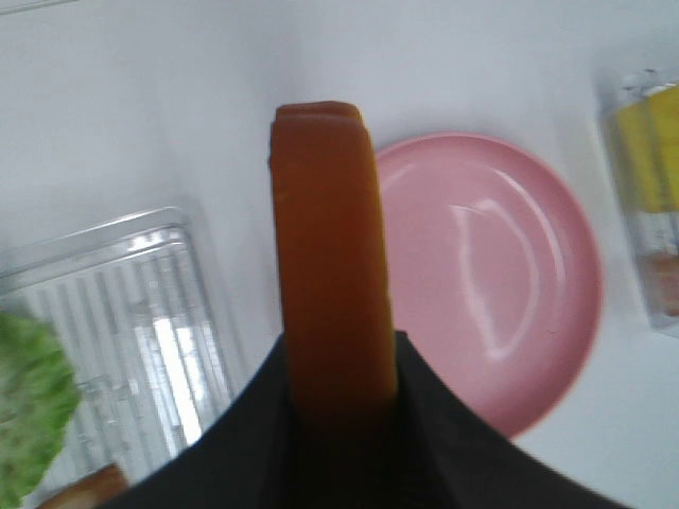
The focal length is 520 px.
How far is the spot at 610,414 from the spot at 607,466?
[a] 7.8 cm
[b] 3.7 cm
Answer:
b
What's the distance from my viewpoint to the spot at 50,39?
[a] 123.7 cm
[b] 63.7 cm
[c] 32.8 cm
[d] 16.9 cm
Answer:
c
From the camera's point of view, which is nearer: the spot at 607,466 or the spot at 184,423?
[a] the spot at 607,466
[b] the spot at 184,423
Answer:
b
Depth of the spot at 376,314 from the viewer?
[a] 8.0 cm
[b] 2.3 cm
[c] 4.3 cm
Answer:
a
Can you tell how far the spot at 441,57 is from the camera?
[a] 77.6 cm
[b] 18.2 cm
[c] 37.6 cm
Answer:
c
